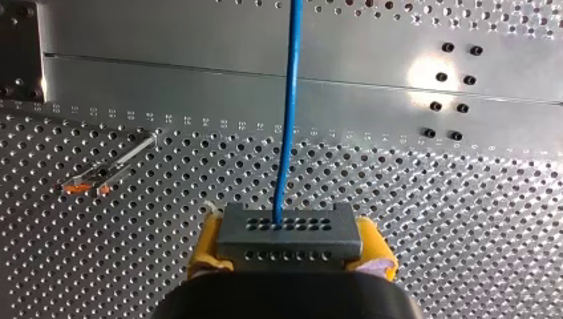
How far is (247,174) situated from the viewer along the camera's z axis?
0.459 metres

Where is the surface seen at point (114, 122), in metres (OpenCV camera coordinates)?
(-0.183, -0.052, 0.437)

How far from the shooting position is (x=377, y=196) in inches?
18.33

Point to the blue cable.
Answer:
[290, 99]

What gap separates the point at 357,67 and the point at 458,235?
23.7 cm

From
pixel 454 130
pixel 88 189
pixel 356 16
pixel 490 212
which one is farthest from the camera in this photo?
pixel 490 212

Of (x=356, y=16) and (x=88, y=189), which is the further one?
(x=356, y=16)

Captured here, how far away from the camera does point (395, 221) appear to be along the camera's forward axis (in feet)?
1.561

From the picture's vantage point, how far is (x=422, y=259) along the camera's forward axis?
49.1 cm

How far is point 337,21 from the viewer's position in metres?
0.407

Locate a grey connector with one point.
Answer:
(288, 234)

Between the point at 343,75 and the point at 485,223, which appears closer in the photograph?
the point at 343,75

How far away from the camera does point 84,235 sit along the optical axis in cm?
47.7

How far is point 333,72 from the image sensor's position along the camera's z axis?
423 millimetres

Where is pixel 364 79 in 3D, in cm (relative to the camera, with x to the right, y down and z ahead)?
(8.6, -9.7, 42.5)

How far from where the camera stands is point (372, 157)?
17.77 inches

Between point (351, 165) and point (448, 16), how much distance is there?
0.594 ft

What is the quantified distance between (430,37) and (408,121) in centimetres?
8.8

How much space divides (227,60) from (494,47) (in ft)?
0.910
